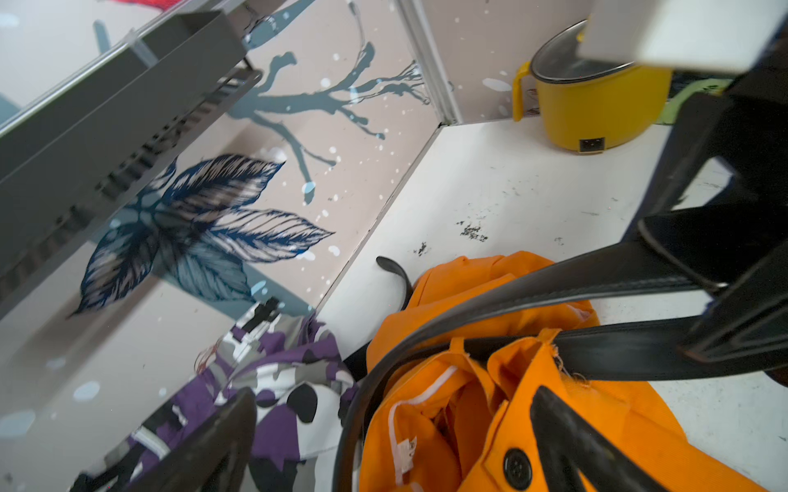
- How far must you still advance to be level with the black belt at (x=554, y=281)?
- Roughly 0.035 m.
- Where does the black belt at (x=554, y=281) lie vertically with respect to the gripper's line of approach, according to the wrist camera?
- 0.021 m up relative to the gripper axis.
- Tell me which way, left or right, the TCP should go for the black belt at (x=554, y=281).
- Going by the photo, right.
